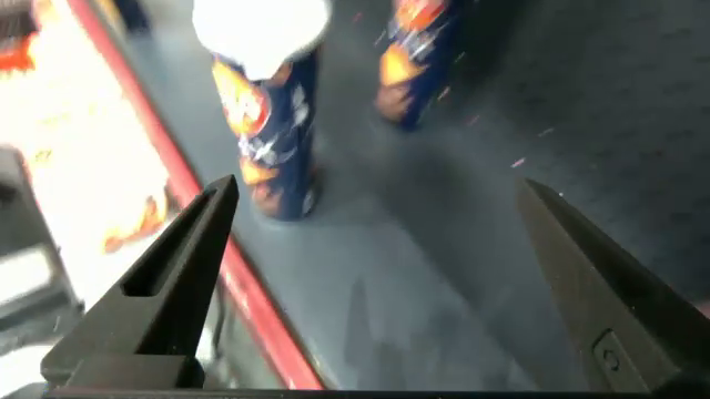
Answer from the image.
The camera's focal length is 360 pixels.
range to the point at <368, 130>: 43 cm
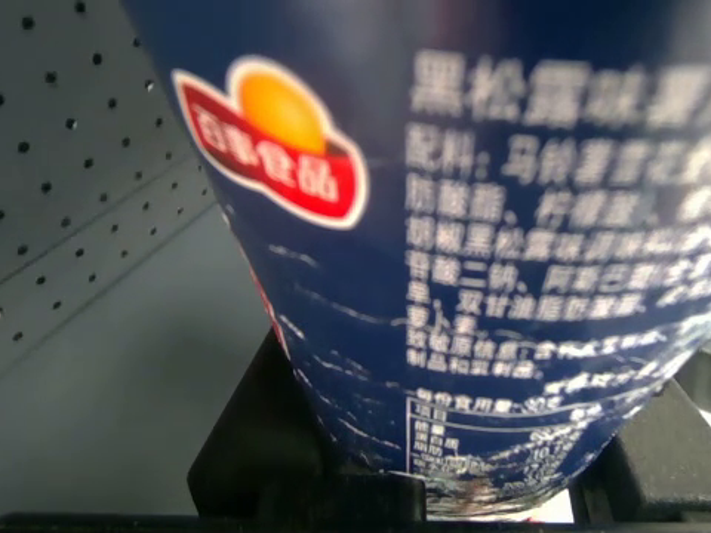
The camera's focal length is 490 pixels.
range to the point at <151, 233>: 34 cm
